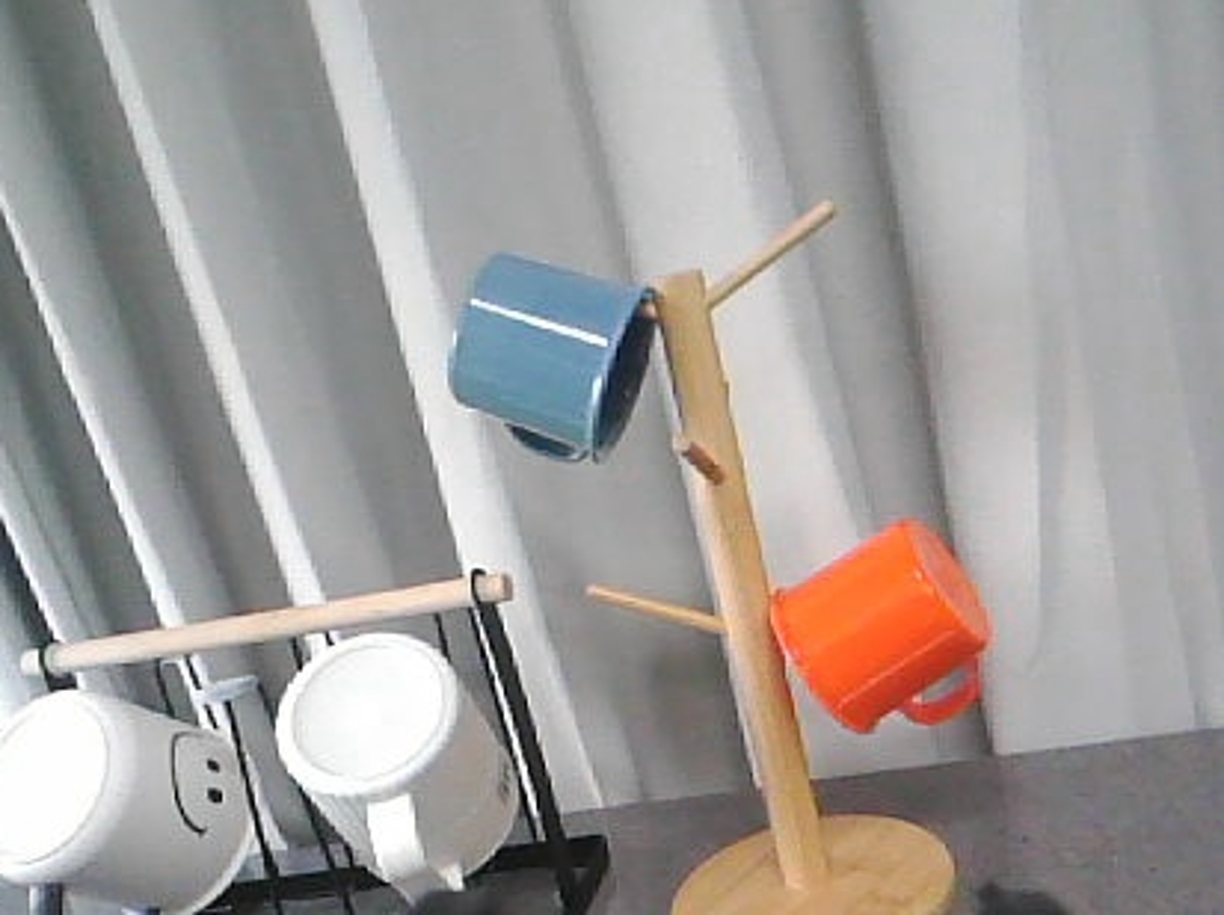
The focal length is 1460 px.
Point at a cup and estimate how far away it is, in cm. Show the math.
Location: (108, 798)
Endpoints: (93, 897), (136, 709)
Apparent span = √((136 - 93)² + (897 - 709)²) = 193 px
Real span ≈ 8.5 cm
Distance from the camera = focal length × real span / apparent span = 1460 × 8.5 / 193 = 64.3 cm
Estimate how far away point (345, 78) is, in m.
0.695
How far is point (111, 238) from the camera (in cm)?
78.6
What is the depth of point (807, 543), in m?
0.756
